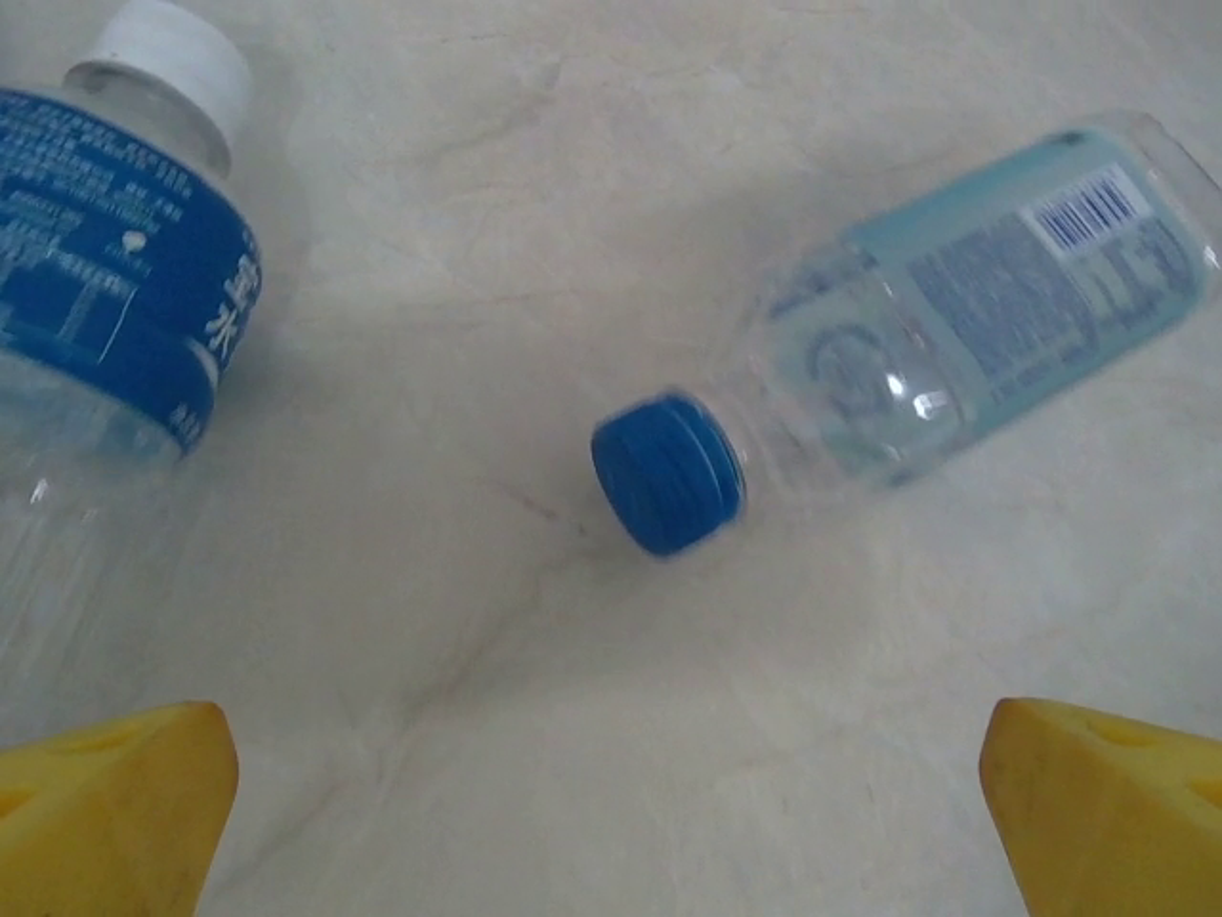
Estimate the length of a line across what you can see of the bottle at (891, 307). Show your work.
Physical size ≈ 5.1 cm
Opposite edges: (848, 232), (970, 442)
Apparent size = √((970 - 848)² + (442 - 232)²) = 243 px
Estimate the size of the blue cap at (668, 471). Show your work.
Physical size ≈ 3.0 cm
Opposite edges: (636, 405), (702, 538)
Apparent size = √((702 - 636)² + (538 - 405)²) = 148 px
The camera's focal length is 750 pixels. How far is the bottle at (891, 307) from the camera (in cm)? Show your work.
Depth = focal length · physical size / apparent size = 750 · 5.1 / 243 = 15.7 cm
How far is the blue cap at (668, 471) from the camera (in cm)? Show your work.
Depth = focal length · physical size / apparent size = 750 · 3.0 / 148 = 15.2 cm
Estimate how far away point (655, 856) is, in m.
0.162
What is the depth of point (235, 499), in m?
0.171
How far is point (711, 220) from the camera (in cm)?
21.8
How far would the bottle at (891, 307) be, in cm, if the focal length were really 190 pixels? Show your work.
Depth = focal length · physical size / apparent size = 190 · 5.1 / 243 = 4.0 cm
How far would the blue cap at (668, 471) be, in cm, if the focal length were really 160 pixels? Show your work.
Depth = focal length · physical size / apparent size = 160 · 3.0 / 148 = 3.2 cm
